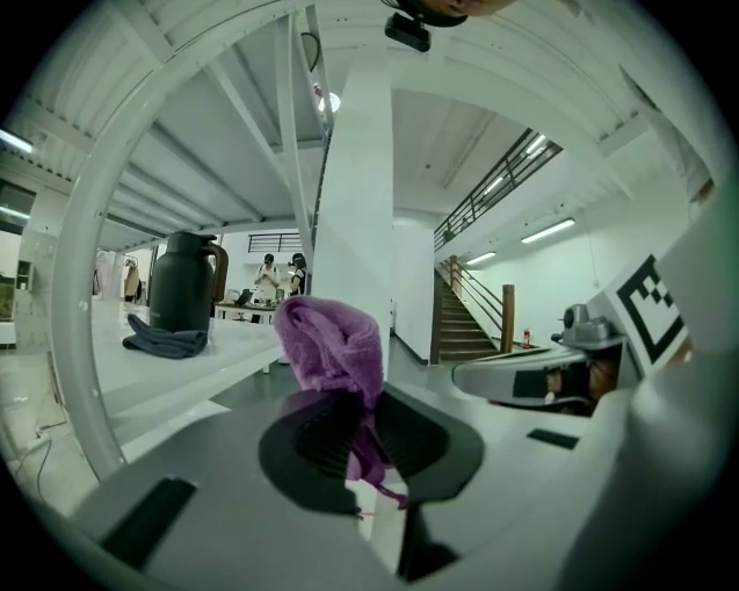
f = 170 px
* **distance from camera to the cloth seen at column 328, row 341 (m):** 0.09
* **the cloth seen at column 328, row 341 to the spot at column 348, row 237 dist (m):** 0.43
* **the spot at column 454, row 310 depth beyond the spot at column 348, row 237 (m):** 2.94
